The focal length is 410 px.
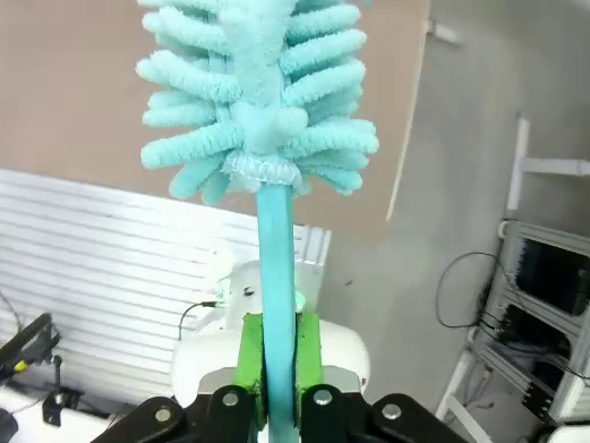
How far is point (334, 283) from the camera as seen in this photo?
163.3 cm

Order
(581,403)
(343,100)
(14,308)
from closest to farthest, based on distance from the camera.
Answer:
(343,100) < (14,308) < (581,403)

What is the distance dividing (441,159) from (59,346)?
1.519m

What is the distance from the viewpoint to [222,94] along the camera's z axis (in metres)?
0.103

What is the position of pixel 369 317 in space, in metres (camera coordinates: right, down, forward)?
(0.319, 0.403, 1.677)

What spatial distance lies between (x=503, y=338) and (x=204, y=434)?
1.773m

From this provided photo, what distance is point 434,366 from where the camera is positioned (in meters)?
1.761

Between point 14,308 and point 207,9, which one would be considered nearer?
point 207,9

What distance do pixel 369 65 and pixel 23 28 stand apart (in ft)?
2.061

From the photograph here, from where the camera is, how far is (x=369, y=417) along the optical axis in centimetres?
9.4

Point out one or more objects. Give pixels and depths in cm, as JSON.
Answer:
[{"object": "soft duster", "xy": [258, 66], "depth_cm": 9.8}]

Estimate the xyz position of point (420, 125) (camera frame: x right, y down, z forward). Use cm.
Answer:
(51.7, -39.6, 159.7)

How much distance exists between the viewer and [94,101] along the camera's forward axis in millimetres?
610

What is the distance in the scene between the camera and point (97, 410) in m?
0.813

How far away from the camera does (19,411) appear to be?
0.707 meters

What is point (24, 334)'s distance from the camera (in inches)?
22.95

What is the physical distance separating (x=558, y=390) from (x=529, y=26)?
5.285 ft

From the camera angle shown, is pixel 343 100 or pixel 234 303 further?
pixel 234 303
